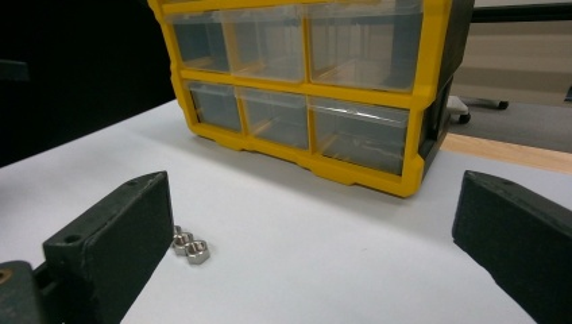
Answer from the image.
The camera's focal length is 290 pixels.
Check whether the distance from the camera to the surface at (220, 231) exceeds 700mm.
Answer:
nope
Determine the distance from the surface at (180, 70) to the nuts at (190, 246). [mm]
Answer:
approximately 297mm
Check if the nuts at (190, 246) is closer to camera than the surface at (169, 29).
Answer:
yep
